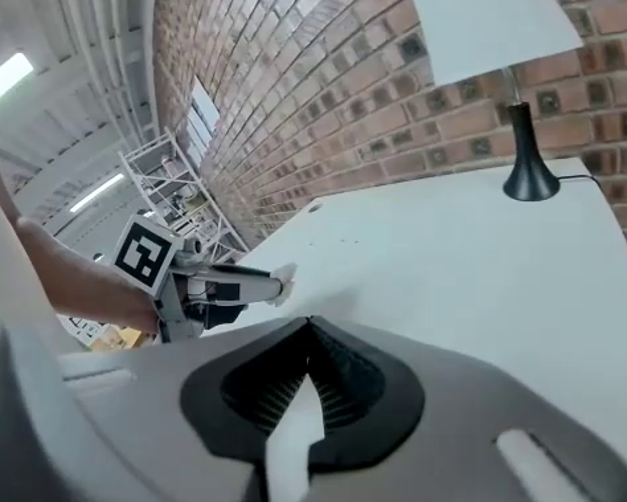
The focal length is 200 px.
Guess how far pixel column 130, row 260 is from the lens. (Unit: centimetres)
16.2

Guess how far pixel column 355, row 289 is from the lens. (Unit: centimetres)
29.0

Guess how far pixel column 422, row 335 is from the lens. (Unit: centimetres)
18.5

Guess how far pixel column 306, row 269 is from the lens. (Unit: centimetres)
40.5

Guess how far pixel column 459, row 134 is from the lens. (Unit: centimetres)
32.1

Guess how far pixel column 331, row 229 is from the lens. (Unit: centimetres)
49.8

